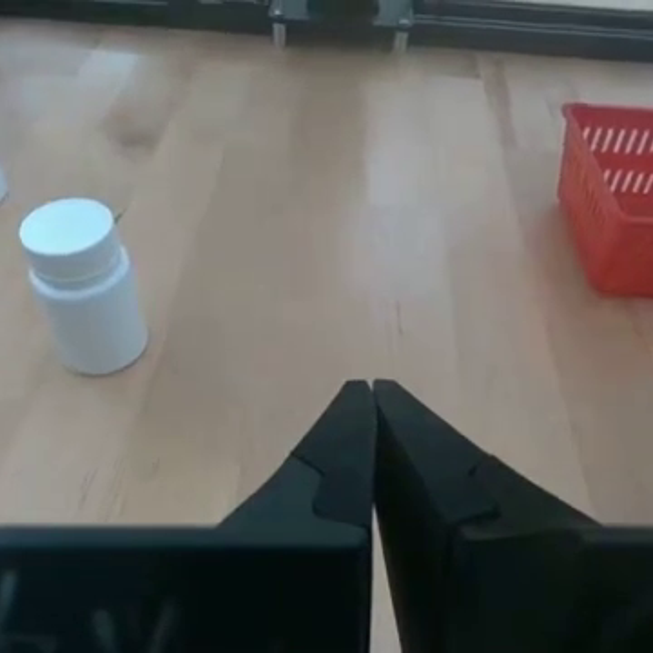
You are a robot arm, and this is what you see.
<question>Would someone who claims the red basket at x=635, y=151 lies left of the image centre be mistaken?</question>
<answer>yes</answer>
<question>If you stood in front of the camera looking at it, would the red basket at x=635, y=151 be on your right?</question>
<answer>no</answer>
